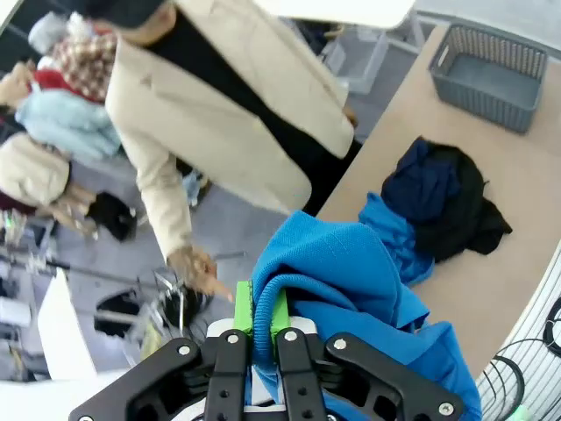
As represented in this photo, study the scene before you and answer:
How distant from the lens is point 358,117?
199.8cm

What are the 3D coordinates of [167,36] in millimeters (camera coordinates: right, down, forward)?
(-219, -342, 532)

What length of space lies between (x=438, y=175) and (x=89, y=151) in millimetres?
1734

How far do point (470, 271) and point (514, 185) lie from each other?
23.8cm

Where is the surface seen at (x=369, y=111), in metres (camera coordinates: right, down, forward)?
(0.585, -0.650, 1.961)

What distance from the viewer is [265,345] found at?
0.118 meters

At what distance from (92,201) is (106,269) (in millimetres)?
754

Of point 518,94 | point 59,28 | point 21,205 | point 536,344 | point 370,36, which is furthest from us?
point 21,205

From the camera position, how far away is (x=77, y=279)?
327.6 cm

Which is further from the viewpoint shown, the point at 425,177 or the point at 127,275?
the point at 127,275

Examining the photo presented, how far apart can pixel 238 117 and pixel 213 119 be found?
56 millimetres

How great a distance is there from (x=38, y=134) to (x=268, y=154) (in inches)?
57.53

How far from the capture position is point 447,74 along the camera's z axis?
79.0 cm

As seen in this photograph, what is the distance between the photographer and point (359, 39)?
210.5cm

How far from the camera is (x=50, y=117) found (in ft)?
4.292

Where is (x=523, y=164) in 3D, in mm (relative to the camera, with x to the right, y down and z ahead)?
(601, -116, 616)

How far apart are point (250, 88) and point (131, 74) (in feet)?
0.841

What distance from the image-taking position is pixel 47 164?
2.162m

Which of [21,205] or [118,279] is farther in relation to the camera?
[21,205]

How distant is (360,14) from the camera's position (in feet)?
3.471

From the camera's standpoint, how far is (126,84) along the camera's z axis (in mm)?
551

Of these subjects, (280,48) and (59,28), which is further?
(59,28)

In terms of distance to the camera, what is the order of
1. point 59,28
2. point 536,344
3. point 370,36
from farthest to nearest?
point 370,36 → point 59,28 → point 536,344
